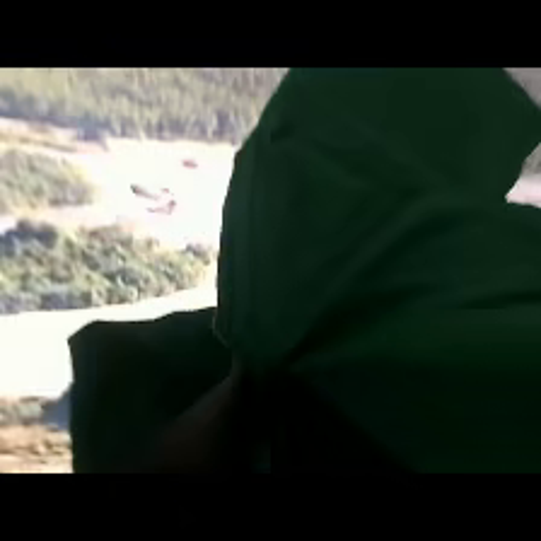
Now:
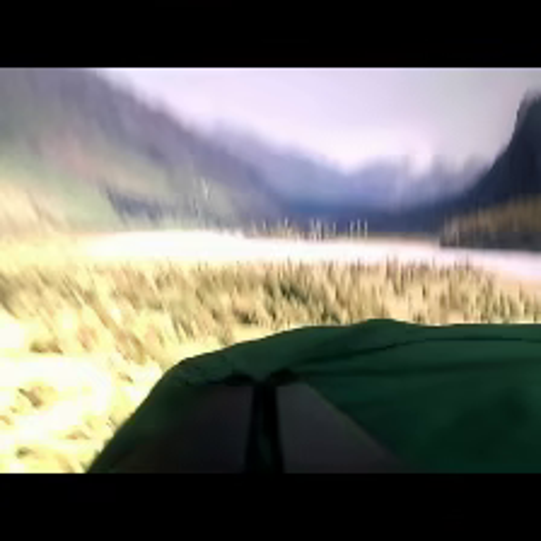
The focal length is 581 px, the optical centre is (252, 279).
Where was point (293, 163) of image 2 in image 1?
out of view
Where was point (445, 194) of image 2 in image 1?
out of view
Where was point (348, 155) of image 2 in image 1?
out of view
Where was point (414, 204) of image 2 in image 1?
out of view
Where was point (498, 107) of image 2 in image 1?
out of view
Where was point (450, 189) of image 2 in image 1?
out of view
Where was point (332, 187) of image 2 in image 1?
out of view
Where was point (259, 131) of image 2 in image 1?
out of view
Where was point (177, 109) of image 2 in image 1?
out of view
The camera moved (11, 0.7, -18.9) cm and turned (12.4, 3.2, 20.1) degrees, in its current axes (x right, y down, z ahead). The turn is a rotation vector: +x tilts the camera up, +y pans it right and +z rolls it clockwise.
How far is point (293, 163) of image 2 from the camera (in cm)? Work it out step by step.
In image 1: out of view, so can't triangulate
Estimated depth ≈ 68.3 cm
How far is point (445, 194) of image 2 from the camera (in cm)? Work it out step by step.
In image 1: out of view, so can't triangulate
Estimated depth ≈ 73.1 cm
